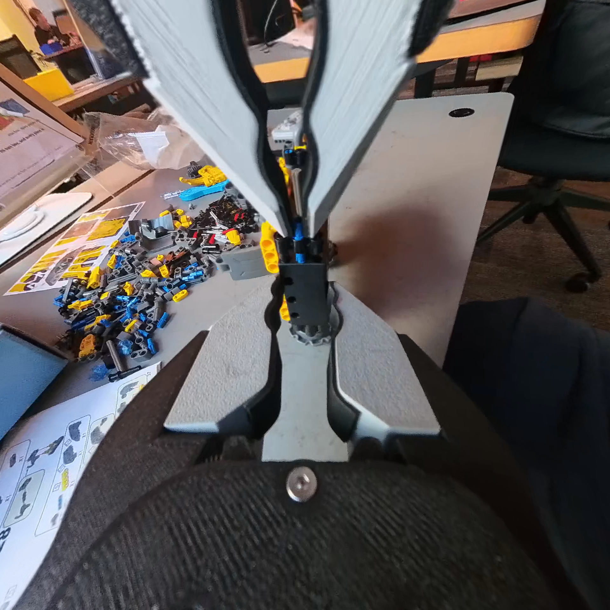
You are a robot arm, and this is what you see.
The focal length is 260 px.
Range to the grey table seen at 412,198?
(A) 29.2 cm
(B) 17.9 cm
A
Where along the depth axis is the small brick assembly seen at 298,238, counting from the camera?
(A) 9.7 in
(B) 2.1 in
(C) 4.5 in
C
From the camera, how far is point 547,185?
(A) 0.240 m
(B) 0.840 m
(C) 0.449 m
B
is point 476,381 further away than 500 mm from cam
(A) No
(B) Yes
A
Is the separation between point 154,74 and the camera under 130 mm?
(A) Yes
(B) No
A
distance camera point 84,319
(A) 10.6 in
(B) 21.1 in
A
